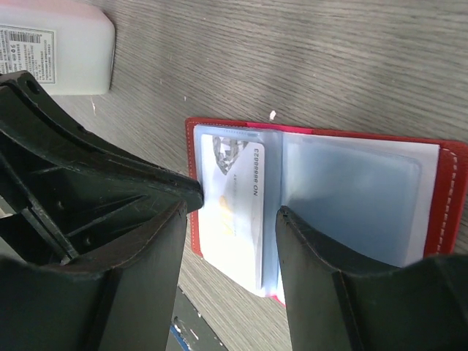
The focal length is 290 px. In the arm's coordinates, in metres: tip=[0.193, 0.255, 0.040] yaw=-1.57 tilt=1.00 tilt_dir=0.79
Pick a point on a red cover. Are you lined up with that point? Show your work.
Red cover: at (452, 167)
Spot straight below the gripper: (245, 205)
Offset right in the image ≈ 0.086 m
Offset up in the image ≈ 0.033 m
Image right, in the arm's axes = (cos(yaw), sin(yaw)) = (cos(-1.57), sin(-1.57)) = (0.001, -1.000)
Image up, in the arm's axes = (-sin(yaw), cos(yaw)) = (1.000, 0.001)
Move = offset right * image right + offset up * image up = 0.086 * (0.001, -1.000) + 0.033 * (1.000, 0.001) = (0.033, -0.086) m
Target = tip + move = (0.193, 0.255) + (0.033, -0.086) = (0.226, 0.169) m
Distance to move = sqrt(0.033^2 + (-0.086)^2) = 0.092 m
Lined up (within 0.02 m)? 0.092 >= 0.02, so no
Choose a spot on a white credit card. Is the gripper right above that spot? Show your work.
White credit card: at (232, 162)
Spot straight below the gripper: (245, 205)
Offset right in the image ≈ -0.010 m
Offset up in the image ≈ 0.022 m
Image right, in the arm's axes = (cos(yaw), sin(yaw)) = (cos(-1.57), sin(-1.57)) = (0.001, -1.000)
Image up, in the arm's axes = (-sin(yaw), cos(yaw)) = (1.000, 0.001)
Move = offset right * image right + offset up * image up = -0.010 * (0.001, -1.000) + 0.022 * (1.000, 0.001) = (0.022, 0.010) m
Target = tip + move = (0.193, 0.255) + (0.022, 0.010) = (0.215, 0.265) m
Distance to move = sqrt(0.022^2 + 0.010^2) = 0.024 m
Lined up (within 0.02 m)? 0.024 >= 0.02, so no
